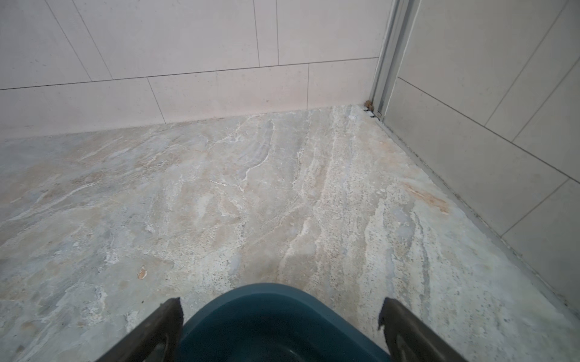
(1) fingers to the dark teal tray at (x=272, y=291) how far
In millimeters, please.
Solution: roughly 15 millimetres
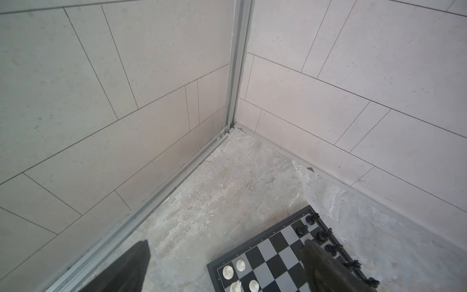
(2) fingers to the checked board at (x=278, y=263) how far
In millimeters, please.
Solution: roughly 273 millimetres
